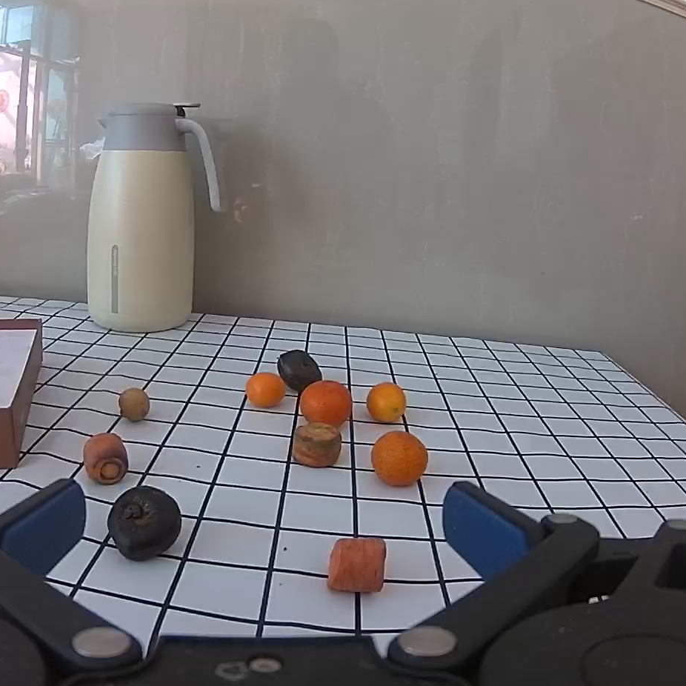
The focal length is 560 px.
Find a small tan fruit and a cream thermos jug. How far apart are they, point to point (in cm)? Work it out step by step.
Small tan fruit: pixel (134, 404), depth: about 43.2 cm
Cream thermos jug: pixel (141, 221), depth: about 60.8 cm
Offset across the image: about 19.5 cm
Depth offset = 60.8 - 43.2 = 17.6 cm
Distance = sqrt(offset across the image^2 + depth offset^2) = sqrt(19.5^2 + 17.6^2) = 26.3 cm
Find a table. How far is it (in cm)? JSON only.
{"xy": [577, 444], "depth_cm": 43.4}
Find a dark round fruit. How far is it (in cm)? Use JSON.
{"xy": [145, 522], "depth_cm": 28.4}
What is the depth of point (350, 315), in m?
0.750
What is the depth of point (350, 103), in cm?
66.5
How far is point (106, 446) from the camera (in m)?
0.346
